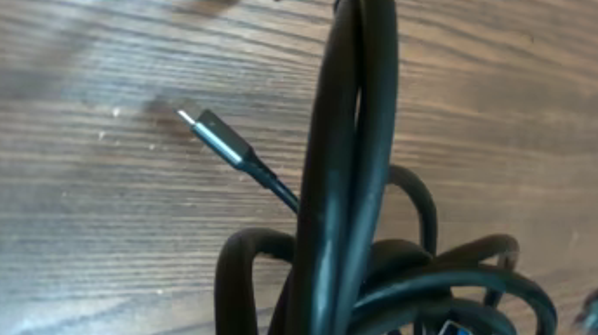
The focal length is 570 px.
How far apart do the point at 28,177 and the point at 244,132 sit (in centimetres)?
8.7

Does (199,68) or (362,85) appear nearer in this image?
(362,85)

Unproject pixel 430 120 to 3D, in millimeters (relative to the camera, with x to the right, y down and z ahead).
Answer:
(65, -23, 283)

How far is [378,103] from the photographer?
0.076m

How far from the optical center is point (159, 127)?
0.226 meters

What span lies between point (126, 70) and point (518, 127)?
0.208m

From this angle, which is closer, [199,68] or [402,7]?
[199,68]

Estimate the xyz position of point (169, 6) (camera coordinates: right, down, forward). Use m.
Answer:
(-0.049, -0.061, 0.217)

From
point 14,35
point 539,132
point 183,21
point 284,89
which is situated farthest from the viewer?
point 539,132

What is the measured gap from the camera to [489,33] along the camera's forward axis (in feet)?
0.941

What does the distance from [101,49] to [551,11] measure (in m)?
0.227

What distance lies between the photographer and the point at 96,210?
223mm

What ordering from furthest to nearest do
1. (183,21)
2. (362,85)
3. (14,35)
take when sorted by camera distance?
1. (183,21)
2. (14,35)
3. (362,85)

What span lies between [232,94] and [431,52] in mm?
102

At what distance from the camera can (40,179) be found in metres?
0.211

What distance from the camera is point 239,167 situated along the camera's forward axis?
0.240 metres

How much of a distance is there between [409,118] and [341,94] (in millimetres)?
208

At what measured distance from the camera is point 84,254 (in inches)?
8.83

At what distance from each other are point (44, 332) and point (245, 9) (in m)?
0.155

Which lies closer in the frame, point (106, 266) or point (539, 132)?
point (106, 266)

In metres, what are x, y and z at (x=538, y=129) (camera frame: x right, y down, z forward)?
(0.132, -0.021, 0.316)

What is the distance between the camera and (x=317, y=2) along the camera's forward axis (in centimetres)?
24.3

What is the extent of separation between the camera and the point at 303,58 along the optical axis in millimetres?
246
